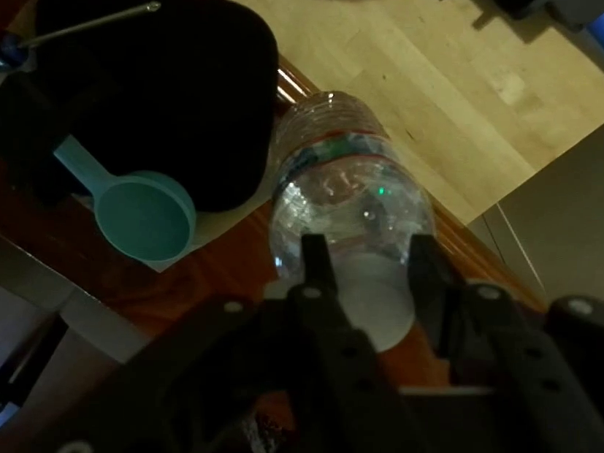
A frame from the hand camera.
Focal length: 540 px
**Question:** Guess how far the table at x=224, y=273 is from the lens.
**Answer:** The table at x=224, y=273 sits about 0.446 meters away.

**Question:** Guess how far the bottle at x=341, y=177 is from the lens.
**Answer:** The bottle at x=341, y=177 sits about 0.194 meters away.

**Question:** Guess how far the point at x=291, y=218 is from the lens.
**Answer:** The point at x=291, y=218 sits about 0.194 meters away.

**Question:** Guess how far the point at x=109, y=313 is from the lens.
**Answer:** The point at x=109, y=313 sits about 1.268 meters away.

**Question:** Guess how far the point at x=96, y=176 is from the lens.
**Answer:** The point at x=96, y=176 sits about 0.349 meters away.

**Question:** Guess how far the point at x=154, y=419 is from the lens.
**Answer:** The point at x=154, y=419 sits about 0.087 meters away.

